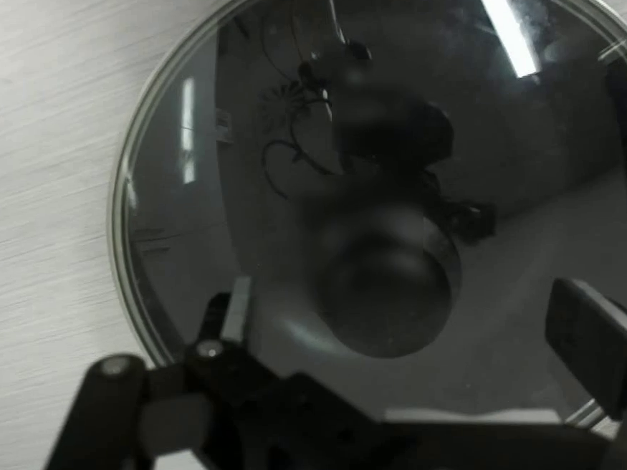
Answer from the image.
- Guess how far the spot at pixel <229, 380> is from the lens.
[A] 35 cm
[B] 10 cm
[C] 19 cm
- B
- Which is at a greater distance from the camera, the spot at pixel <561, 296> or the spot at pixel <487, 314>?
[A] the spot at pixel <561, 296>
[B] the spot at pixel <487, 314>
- B
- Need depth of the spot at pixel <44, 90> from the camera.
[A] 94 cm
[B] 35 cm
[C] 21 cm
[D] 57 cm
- B
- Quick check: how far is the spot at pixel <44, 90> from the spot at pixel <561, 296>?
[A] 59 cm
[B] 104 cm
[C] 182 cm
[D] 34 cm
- D
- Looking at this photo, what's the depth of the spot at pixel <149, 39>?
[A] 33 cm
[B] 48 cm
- A
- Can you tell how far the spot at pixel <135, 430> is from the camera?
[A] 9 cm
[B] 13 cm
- A
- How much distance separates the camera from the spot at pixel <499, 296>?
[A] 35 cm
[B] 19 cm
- A
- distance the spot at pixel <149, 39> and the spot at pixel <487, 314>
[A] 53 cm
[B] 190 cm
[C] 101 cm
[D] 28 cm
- D
